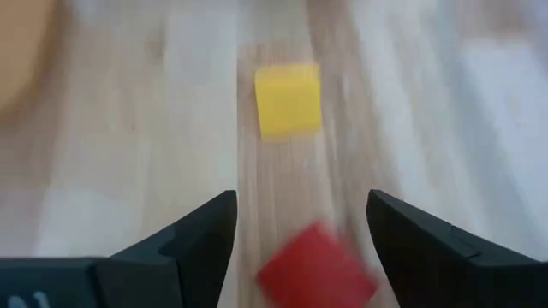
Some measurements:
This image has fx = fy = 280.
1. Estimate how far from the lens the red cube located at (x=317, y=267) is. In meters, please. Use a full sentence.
The camera is separated from the red cube located at (x=317, y=267) by 0.11 meters.
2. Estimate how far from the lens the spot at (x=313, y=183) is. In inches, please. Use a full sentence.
Relative to the camera, the spot at (x=313, y=183) sits at a depth of 5 inches.
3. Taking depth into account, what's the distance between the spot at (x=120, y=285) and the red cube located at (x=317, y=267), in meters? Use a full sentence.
A string stretched from the spot at (x=120, y=285) to the red cube located at (x=317, y=267) would measure 0.08 meters.
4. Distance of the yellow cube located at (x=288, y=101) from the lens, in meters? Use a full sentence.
The estimated depth of the yellow cube located at (x=288, y=101) from the camera is 0.13 meters.
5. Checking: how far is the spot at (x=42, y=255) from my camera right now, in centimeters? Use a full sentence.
Measured from the camera, the spot at (x=42, y=255) is 12 centimeters away.
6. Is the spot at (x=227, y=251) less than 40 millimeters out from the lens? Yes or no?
no
